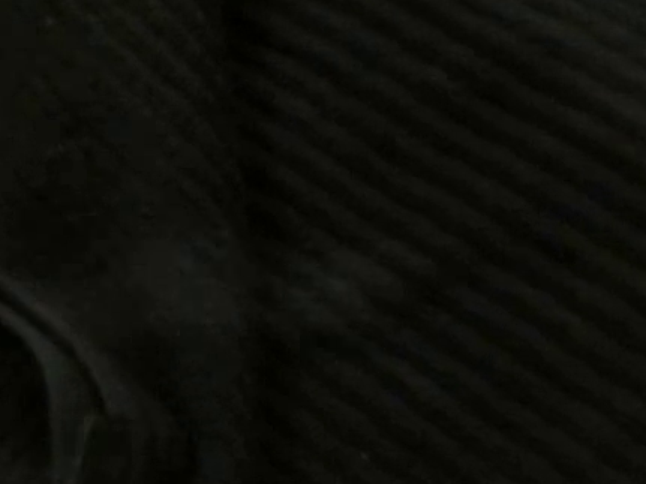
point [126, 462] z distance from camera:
13.6 cm
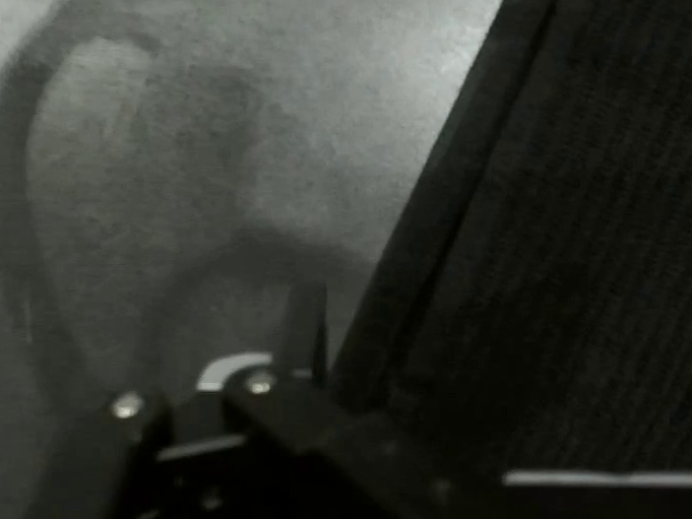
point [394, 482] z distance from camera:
8.7 cm
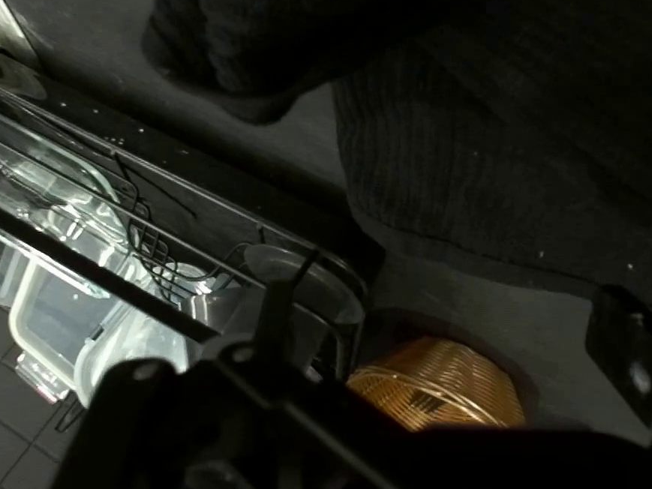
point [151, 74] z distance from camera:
33.4 cm
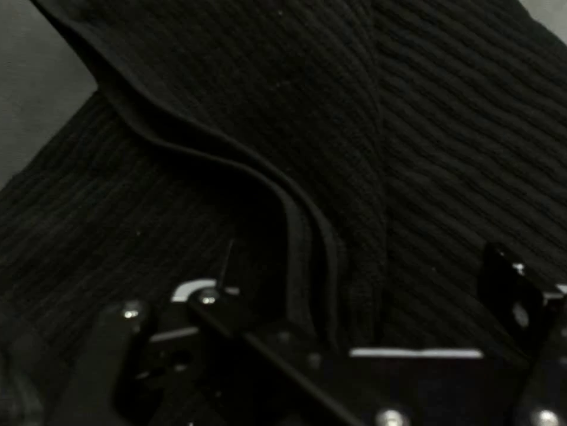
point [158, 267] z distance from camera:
18.8 cm
